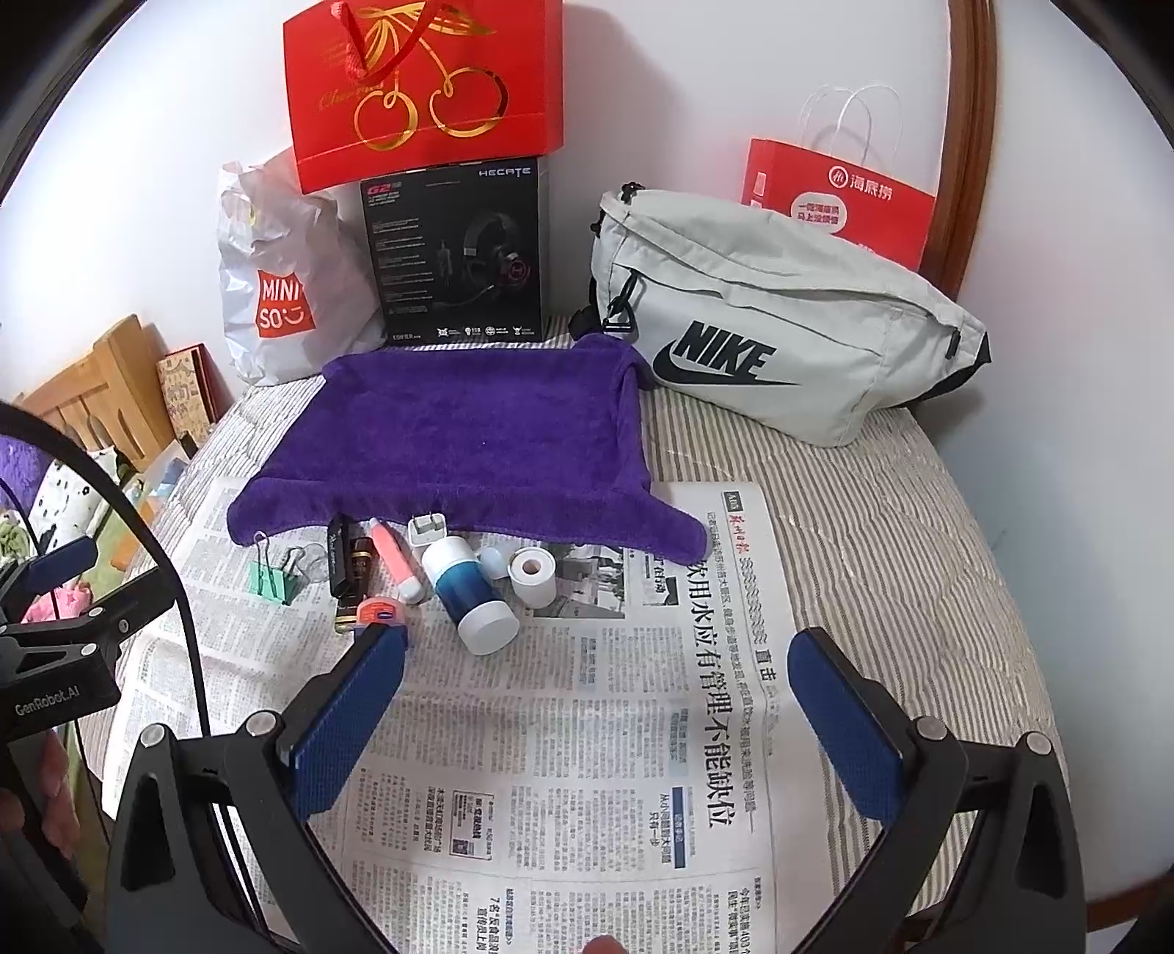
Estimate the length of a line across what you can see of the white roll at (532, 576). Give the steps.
Actual size ≈ 4.0 cm
Edge pixels: (531, 547), (534, 608)
Apparent size = √((534 − 531)² + (608 − 547)²) = 61 px
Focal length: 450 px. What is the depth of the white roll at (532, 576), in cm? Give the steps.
Depth = focal length × actual size / apparent size = 450 × 4.0 / 61 = 29.5 cm
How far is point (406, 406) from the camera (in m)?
0.435
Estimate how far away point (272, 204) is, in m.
0.300
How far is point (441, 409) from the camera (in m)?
0.430
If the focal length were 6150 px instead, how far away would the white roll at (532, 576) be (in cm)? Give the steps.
Depth = focal length × actual size / apparent size = 6150 × 4.0 / 61 = 403.3 cm
